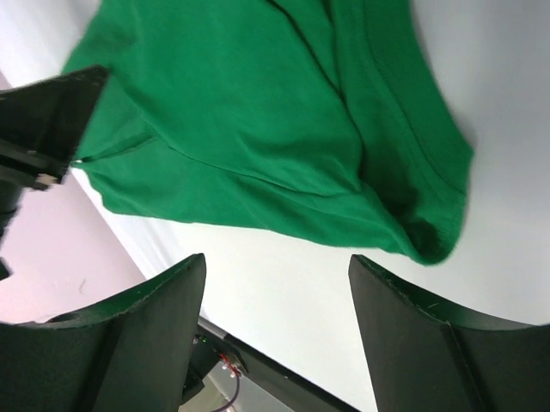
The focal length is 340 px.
Operator: If I'm looking through this camera, how far away is the spot at pixel (136,90)?
Robot: 28.8 cm
Operator: Report the point-to-point distance between the spot at pixel (136,90) and the spot at pixel (522,313).
Robot: 32.1 cm
Operator: camera to the spot at pixel (146,306) distance pls
Robot: 8.1 cm
Operator: The spot at pixel (9,137) is less than 46 cm from camera, true?
Robot: yes
